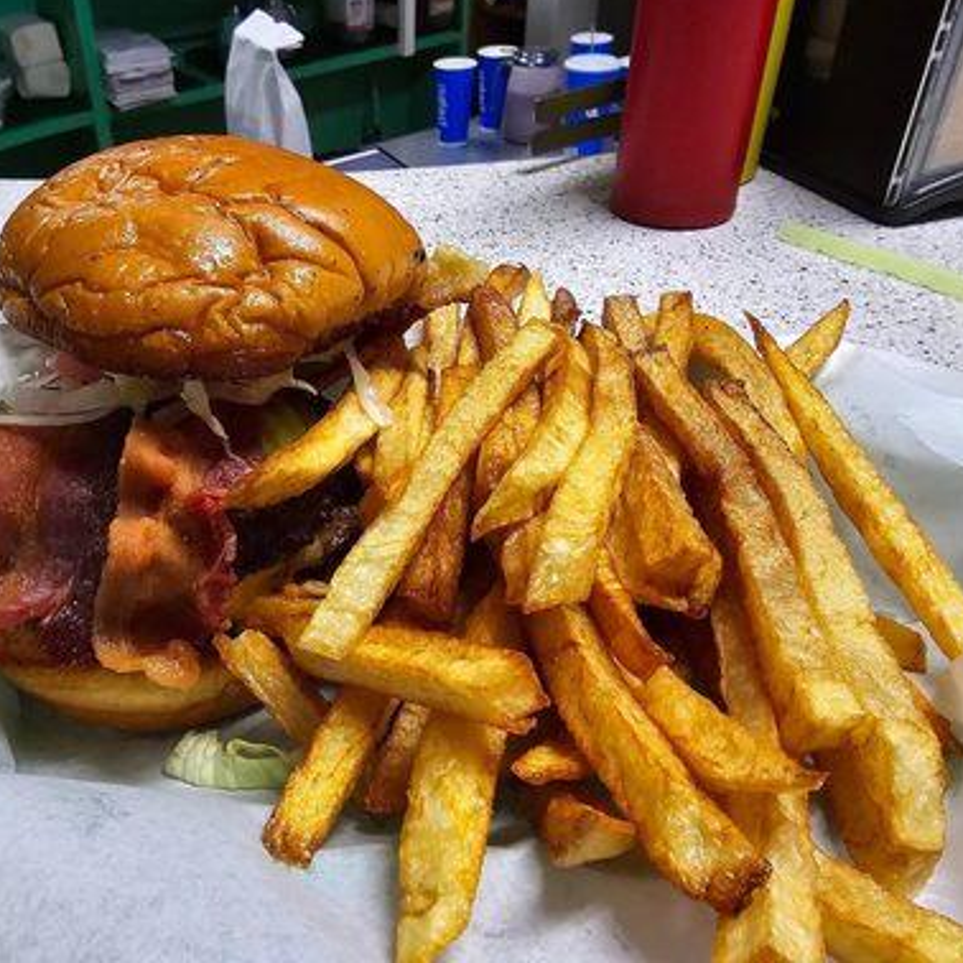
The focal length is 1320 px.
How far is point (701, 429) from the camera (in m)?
0.330
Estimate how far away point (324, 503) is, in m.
0.348
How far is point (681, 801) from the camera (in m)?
0.261
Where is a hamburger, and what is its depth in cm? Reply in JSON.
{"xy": [161, 462], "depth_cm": 32.9}
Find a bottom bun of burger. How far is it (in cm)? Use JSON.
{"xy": [133, 696], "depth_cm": 32.6}
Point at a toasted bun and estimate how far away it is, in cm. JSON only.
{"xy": [202, 258], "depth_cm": 32.5}
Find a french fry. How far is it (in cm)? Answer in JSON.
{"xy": [752, 554], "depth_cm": 30.3}
